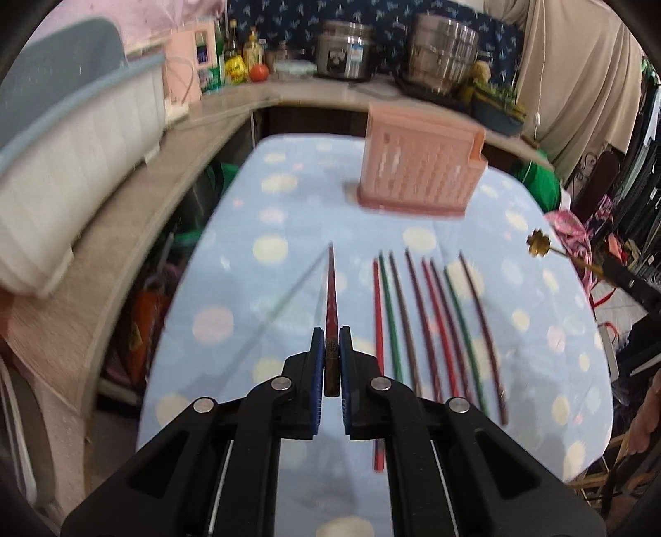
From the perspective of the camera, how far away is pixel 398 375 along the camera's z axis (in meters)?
0.227

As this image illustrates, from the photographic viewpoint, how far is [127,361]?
325 mm

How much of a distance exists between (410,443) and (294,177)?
0.420m

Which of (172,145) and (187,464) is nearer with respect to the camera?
(187,464)

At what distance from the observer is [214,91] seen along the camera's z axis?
0.579 metres

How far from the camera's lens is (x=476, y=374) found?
22.8cm

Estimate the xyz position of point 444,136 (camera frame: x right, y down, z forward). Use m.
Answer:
(0.143, -0.167, 0.267)

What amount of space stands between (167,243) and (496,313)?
607 mm

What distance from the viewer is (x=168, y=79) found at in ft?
1.336

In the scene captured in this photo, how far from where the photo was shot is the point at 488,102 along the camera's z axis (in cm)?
62.7

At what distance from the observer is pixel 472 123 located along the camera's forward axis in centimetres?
71.0

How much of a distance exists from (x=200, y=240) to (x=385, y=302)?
0.254 meters

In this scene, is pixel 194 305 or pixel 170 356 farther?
pixel 194 305

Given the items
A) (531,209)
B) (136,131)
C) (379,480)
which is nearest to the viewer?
(379,480)

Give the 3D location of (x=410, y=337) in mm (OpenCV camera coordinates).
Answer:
(84, 73, 254)

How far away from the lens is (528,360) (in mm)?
237

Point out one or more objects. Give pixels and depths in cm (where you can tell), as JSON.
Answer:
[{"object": "blue spotted tablecloth", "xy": [289, 198], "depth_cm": 37.6}, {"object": "dark red chopstick", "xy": [331, 285]}, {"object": "pink perforated utensil holder", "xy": [417, 165], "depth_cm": 30.8}]
